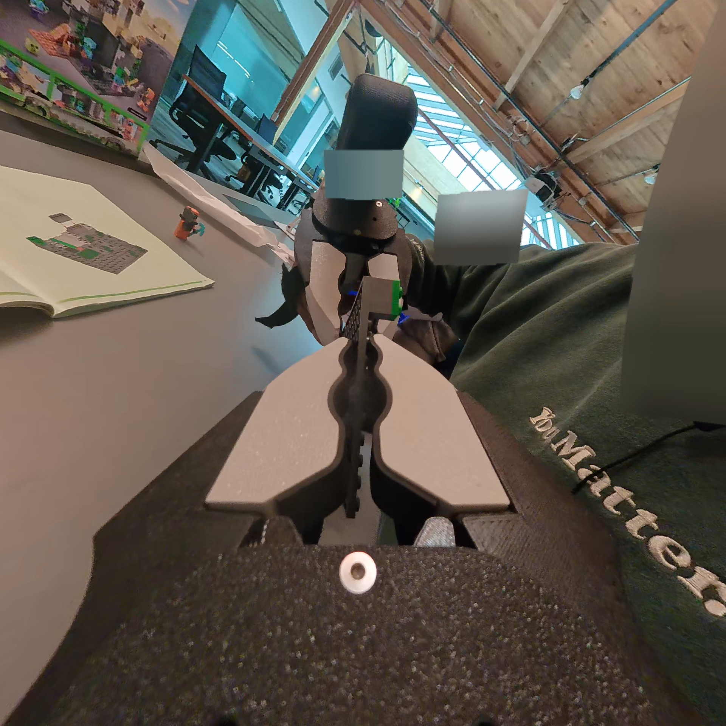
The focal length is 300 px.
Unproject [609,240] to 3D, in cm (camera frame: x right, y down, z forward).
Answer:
(375.3, -186.9, 464.0)

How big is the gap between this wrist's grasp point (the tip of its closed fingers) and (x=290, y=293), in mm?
126

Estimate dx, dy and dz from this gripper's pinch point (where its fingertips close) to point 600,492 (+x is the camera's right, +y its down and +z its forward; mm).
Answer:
(129, 79, 19)

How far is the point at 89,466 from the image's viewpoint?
0.162 metres

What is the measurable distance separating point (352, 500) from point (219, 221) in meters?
0.610

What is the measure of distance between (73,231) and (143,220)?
5.06 inches

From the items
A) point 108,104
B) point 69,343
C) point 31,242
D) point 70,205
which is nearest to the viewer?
point 69,343

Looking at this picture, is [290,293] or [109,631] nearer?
[109,631]

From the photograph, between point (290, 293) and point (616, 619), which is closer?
point (616, 619)

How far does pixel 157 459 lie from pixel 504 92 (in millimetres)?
5319

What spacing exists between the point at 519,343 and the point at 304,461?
267 millimetres

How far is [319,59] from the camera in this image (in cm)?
446.0

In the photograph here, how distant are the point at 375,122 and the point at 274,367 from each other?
250 millimetres

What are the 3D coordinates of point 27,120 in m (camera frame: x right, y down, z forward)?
(-0.420, -0.304, 0.381)

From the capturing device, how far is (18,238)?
23.4 centimetres

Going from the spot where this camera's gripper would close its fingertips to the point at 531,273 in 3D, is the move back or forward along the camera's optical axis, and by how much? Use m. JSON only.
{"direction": "forward", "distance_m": 0.194}

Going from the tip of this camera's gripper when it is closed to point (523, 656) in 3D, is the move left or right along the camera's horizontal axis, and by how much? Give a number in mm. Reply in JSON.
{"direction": "right", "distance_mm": 23}

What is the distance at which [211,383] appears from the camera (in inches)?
10.45

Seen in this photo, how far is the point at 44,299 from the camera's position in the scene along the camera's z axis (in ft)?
0.683

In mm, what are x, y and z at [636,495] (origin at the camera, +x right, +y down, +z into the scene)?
(137, 66, 152)

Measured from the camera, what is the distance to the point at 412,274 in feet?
1.314

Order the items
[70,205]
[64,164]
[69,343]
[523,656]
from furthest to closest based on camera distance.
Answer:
[64,164]
[70,205]
[69,343]
[523,656]

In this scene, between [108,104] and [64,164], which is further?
[108,104]

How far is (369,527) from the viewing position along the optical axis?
27.1 centimetres

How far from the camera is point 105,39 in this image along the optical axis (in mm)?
410

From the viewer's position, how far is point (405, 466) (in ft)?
0.235

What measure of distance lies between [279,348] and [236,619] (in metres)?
0.363
